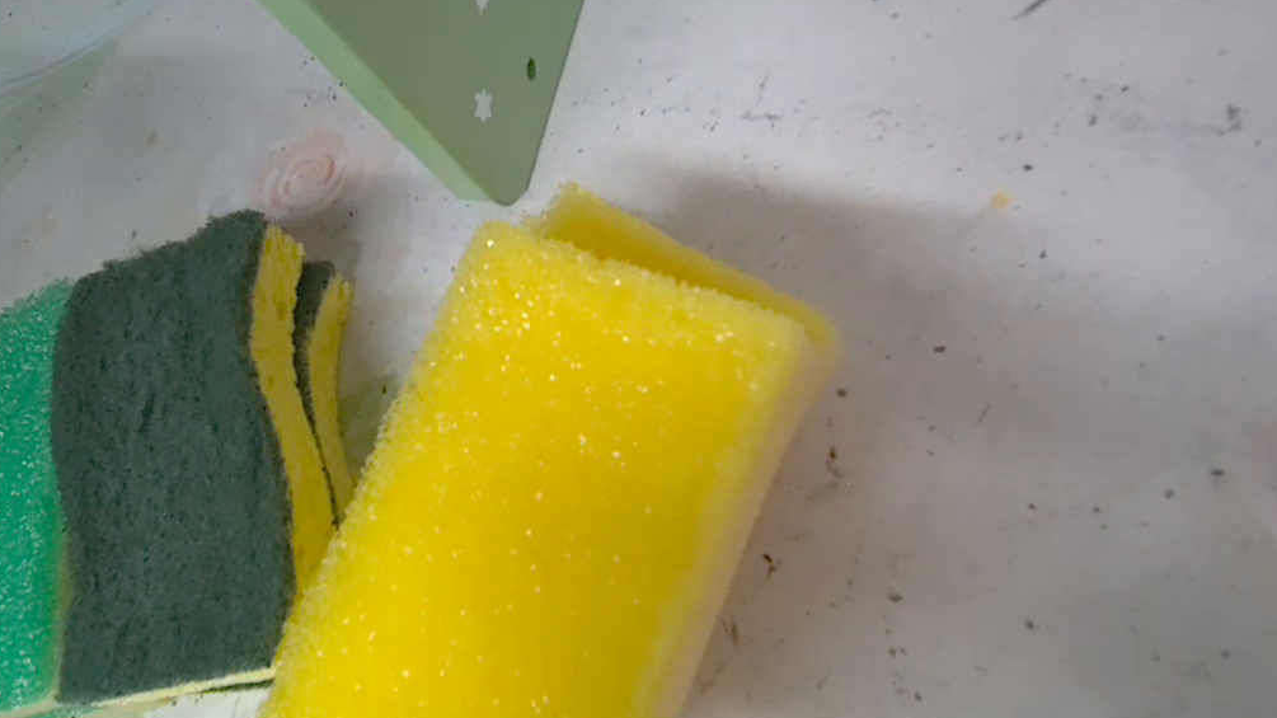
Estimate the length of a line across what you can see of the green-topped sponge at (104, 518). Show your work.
Actual size: about 11.1 cm
Edges: (91, 709), (123, 262)
Apparent size = sqrt((123 - 91)^2 + (709 - 262)^2) = 448 px
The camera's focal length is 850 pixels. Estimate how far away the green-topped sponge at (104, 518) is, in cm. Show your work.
Distance = focal length * actual size / apparent size = 850 * 11.1 / 448 = 21.1 cm
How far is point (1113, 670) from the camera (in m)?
0.165
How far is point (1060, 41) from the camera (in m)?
0.206
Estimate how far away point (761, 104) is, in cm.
23.3
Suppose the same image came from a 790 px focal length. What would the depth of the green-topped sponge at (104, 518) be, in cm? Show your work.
Distance = focal length * actual size / apparent size = 790 * 11.1 / 448 = 19.6 cm
